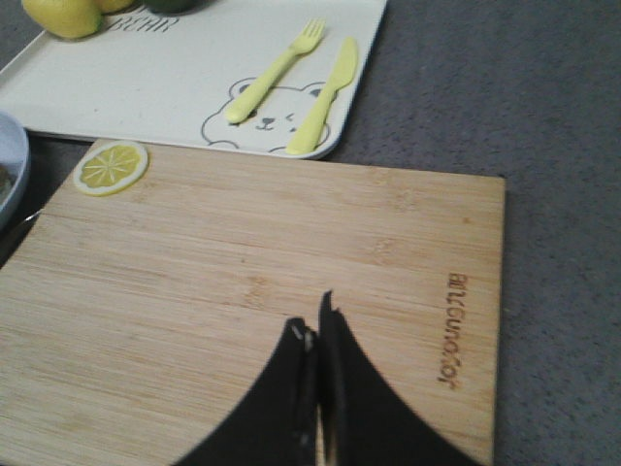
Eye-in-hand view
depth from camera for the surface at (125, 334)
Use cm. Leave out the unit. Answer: 29
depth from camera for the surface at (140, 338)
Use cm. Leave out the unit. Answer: 28
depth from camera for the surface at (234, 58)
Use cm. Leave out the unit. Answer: 49
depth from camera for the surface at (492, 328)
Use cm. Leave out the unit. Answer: 26
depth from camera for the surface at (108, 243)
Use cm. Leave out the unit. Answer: 33
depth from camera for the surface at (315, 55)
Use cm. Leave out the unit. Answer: 47
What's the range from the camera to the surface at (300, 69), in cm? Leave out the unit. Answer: 46
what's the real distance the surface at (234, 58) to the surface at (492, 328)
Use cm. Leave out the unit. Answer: 36
